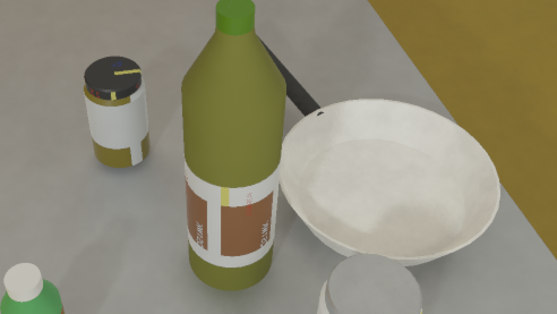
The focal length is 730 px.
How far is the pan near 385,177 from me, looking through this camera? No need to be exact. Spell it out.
thirty-four inches

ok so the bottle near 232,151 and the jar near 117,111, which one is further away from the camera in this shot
the jar

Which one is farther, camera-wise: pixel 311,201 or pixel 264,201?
pixel 311,201

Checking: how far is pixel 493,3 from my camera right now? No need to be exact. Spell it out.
ninety-eight inches

